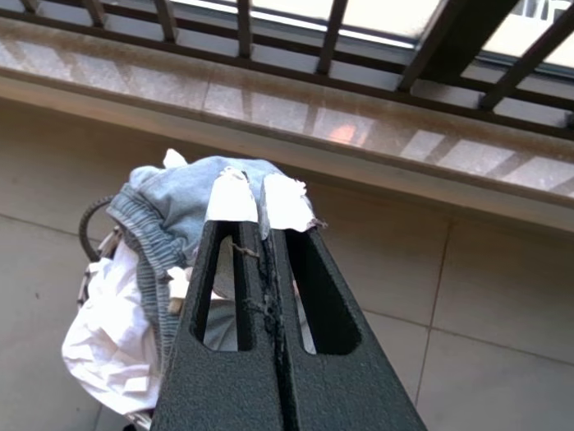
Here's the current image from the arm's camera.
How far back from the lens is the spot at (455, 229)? 1.143m
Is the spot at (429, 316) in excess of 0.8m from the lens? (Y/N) Y
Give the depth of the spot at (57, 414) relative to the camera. 1.005m
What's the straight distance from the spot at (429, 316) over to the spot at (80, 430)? 0.730m
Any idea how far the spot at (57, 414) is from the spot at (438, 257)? 0.831m
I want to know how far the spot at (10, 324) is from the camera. 1.051m
